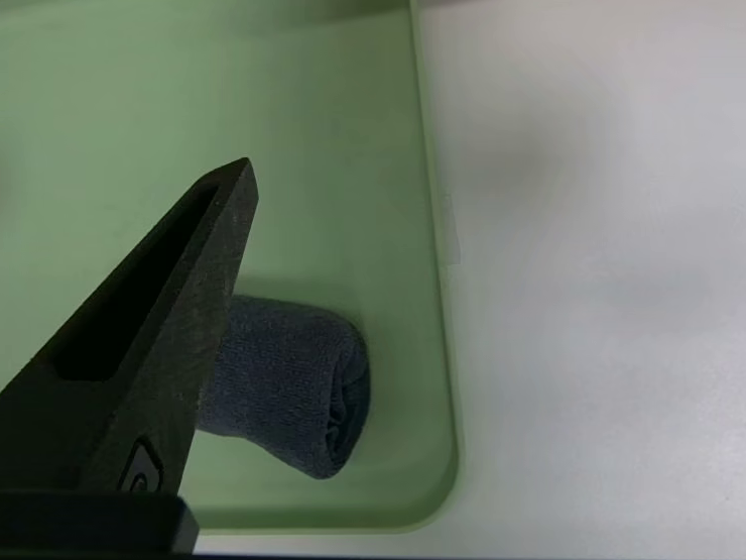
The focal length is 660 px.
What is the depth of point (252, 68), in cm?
31.1
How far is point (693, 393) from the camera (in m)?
0.264
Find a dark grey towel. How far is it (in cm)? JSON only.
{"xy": [285, 393], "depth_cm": 24.8}
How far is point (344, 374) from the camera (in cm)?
26.5
